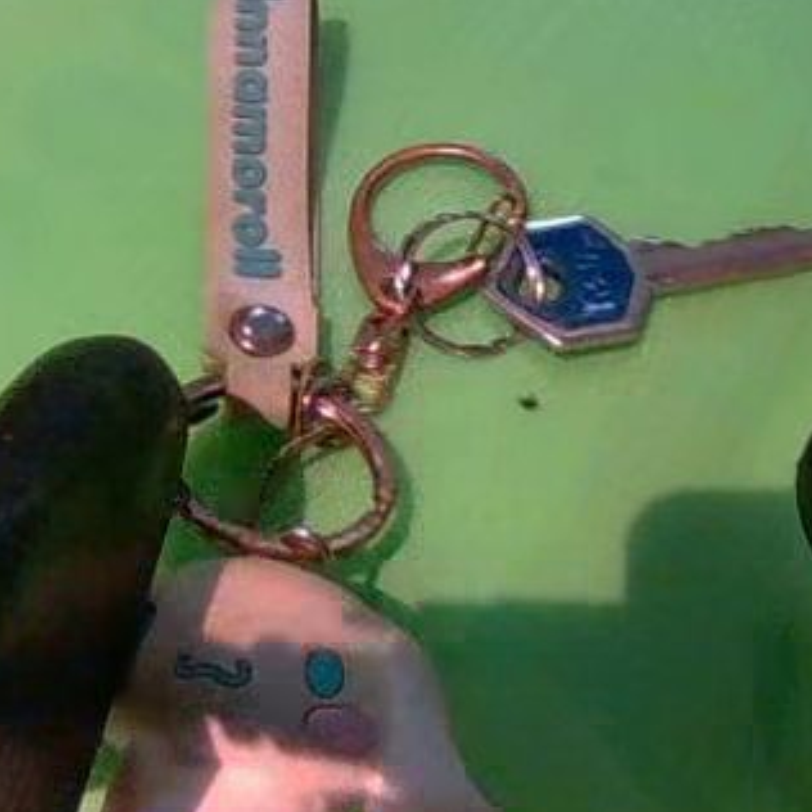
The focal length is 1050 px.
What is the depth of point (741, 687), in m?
0.108
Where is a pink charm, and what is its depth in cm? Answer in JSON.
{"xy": [276, 767], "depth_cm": 8.8}
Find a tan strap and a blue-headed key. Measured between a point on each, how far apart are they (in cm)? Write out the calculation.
Tan strap: at (242, 150), depth: about 13.2 cm
Blue-headed key: at (630, 271), depth: about 12.8 cm
Difference across the image: about 5.1 cm
Depth difference = 13.2 - 12.8 = 0.4 cm
Total distance = sqrt(difference across the image^2 + depth difference^2) = sqrt(5.1^2 + 0.4^2) = 5.1 cm
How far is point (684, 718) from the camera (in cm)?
10.7
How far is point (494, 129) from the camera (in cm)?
14.2
